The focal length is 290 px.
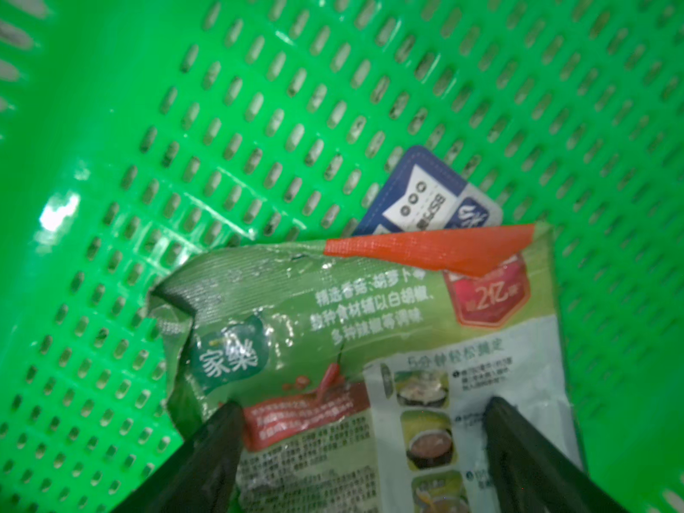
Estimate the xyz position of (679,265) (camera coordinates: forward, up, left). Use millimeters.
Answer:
(82, -3, -104)

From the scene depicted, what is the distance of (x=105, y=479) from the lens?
4.16 inches

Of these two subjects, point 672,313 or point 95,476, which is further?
point 95,476

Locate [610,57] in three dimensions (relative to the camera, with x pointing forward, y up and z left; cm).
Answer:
(7.3, 5.1, -7.4)

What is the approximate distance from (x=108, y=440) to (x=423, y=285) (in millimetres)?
115

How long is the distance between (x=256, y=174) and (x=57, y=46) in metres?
0.053

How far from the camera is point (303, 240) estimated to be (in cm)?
8.7

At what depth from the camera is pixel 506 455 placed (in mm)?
68

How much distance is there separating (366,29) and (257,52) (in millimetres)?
30

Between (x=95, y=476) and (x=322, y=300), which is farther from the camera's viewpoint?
(x=95, y=476)

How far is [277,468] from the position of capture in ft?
0.284

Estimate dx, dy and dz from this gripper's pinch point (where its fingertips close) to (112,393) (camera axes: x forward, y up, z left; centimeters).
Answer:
(0.3, 0.7, 8.1)

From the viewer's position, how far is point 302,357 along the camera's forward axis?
83mm

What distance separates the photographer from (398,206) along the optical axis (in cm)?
8.1

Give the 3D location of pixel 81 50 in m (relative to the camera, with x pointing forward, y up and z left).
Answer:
(0.076, 0.049, 0.066)

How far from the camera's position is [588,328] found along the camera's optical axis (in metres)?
0.086

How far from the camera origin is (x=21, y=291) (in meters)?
0.091

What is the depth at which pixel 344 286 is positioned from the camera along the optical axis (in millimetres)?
80

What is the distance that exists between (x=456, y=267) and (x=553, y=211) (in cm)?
3.4

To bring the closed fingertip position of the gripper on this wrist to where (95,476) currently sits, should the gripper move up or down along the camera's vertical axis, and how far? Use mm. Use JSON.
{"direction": "down", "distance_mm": 21}

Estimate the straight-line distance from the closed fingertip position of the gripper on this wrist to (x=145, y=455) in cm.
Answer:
7.5

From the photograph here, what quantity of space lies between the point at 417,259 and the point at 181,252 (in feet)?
0.228

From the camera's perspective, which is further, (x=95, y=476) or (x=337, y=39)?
(x=95, y=476)

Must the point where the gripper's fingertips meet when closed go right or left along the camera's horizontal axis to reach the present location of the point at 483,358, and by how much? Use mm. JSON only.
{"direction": "right", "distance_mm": 34}

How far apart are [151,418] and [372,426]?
0.074 m
